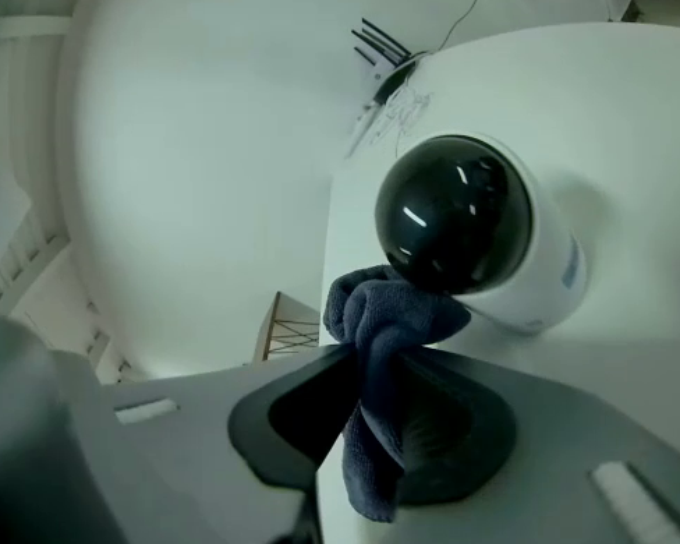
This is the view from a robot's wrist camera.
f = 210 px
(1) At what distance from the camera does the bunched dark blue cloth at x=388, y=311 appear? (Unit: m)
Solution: Close to 0.099 m.
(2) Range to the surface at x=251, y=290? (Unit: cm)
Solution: Looks like 151.0 cm.
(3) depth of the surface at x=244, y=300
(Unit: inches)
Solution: About 62.4 in from the camera.
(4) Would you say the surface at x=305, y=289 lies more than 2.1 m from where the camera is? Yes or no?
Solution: No
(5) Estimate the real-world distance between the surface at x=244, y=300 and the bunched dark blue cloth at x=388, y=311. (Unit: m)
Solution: Around 1.672 m.
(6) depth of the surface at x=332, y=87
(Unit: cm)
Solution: Depth: 67.7 cm.
